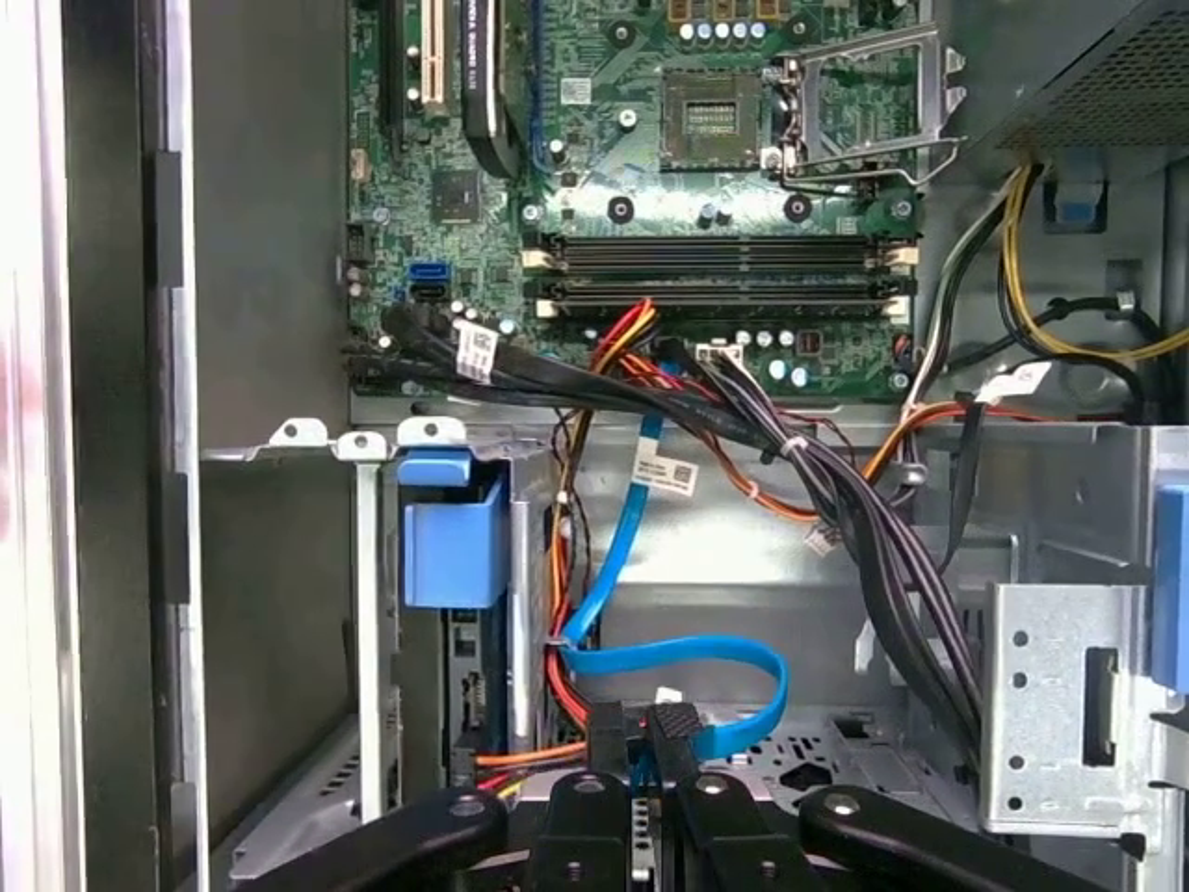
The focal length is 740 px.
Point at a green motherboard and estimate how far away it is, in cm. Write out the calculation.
Pixel: (645, 110)
Edges: (350, 200), (916, 200)
Size in pixels = 916 - 350 = 566 px
True size ≈ 24.3 cm
Depth = focal length * true size / size in pixels = 740 * 24.3 / 566 = 31.8 cm
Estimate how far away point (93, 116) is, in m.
0.167
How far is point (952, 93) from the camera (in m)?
0.280
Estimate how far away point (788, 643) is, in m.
0.336
